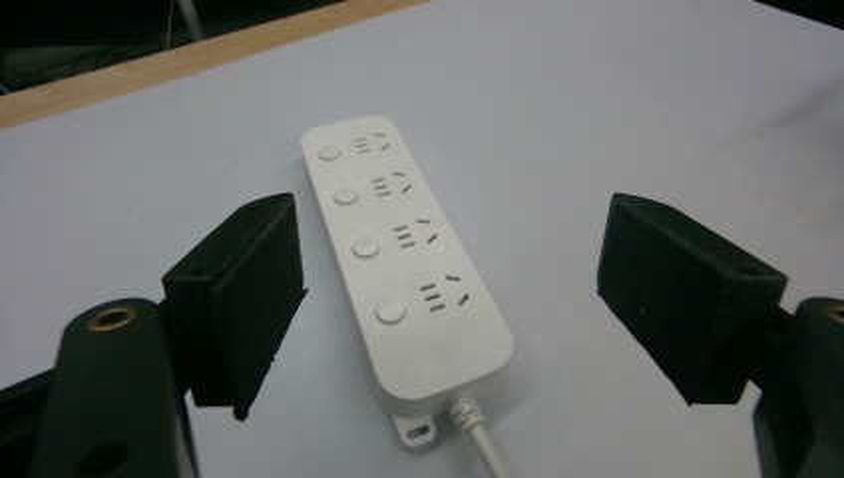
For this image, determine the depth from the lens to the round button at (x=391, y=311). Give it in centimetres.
Its depth is about 20.9 centimetres.

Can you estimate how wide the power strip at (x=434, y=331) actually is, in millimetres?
About 65 millimetres across.

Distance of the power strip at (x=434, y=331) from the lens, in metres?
It's about 0.204 metres away.

